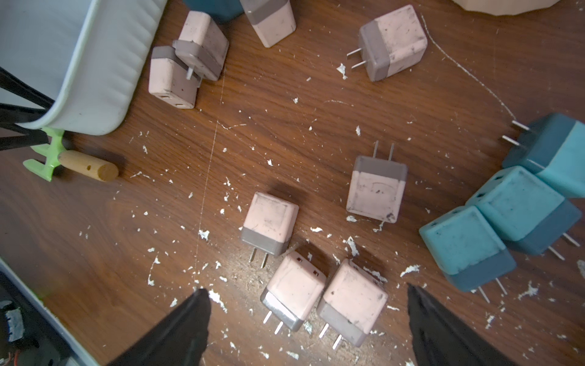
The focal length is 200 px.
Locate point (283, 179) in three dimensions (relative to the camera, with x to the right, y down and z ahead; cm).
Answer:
(-1.6, -0.4, 20.9)

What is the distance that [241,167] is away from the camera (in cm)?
22.1

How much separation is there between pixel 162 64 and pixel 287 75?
12.6 cm

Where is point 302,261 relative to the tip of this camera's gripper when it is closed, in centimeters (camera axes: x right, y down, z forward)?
(0.2, 1.4, 8.8)

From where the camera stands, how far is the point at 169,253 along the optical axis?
0.23 m

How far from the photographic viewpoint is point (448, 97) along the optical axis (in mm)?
183

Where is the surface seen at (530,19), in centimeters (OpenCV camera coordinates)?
(19.7, -13.1, 17.4)

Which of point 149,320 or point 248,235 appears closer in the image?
point 248,235

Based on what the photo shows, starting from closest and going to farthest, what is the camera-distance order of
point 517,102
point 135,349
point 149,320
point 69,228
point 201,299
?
point 135,349, point 201,299, point 517,102, point 149,320, point 69,228

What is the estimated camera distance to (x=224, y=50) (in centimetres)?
23.2

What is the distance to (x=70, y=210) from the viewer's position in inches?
10.64

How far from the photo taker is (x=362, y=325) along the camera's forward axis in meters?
0.15

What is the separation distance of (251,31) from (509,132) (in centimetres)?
26.8

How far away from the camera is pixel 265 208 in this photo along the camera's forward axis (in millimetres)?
182

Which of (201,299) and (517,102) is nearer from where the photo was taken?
(201,299)

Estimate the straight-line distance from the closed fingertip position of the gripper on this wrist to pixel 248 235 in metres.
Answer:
0.10

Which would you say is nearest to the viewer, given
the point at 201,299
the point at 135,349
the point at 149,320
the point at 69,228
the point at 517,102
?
the point at 135,349

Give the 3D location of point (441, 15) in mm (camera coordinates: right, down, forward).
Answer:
(132, -147, 191)

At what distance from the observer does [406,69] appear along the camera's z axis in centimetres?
19.3

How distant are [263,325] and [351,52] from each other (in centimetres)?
25.7

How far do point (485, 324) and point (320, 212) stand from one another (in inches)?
6.02

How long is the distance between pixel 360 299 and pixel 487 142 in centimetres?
16.1

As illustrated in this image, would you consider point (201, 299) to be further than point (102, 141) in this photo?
No

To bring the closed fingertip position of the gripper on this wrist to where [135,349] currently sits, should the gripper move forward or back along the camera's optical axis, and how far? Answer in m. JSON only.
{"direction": "back", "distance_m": 0.028}

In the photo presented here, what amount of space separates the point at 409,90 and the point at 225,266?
24.3cm

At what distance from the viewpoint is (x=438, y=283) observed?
0.17 meters

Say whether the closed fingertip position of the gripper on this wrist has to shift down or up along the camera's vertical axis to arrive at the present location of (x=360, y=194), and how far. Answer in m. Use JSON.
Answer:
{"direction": "up", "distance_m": 0.043}
